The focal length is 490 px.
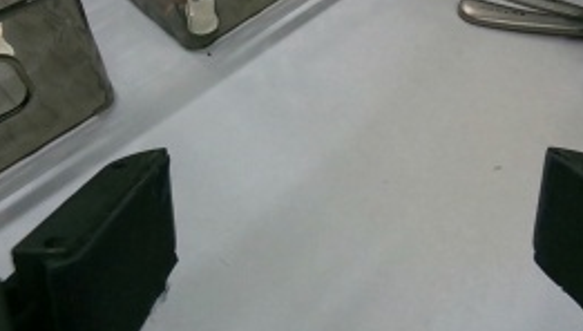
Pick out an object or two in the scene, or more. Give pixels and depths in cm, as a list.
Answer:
- cutlery [534,14]: 28.7 cm

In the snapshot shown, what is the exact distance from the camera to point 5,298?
2.60 inches

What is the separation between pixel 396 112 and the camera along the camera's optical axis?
9.87 inches

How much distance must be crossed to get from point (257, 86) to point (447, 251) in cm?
12.5

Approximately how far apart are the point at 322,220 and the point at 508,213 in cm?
8.9

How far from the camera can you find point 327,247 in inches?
8.42

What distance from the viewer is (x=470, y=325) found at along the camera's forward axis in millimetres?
200

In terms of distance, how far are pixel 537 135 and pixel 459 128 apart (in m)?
0.042

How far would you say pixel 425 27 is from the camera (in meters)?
0.283

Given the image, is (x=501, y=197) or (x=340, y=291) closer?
(x=340, y=291)

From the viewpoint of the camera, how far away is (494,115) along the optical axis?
9.98 inches

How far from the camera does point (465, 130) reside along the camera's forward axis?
248 millimetres

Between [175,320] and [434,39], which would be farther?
[434,39]

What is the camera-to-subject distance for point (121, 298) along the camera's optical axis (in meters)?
0.079

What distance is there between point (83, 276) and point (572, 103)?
272 mm

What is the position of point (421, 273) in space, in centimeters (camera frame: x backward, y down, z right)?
(-21.0, 4.7, 5.6)

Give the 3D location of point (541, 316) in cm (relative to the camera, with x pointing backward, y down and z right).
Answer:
(-20.3, 6.4, 10.6)
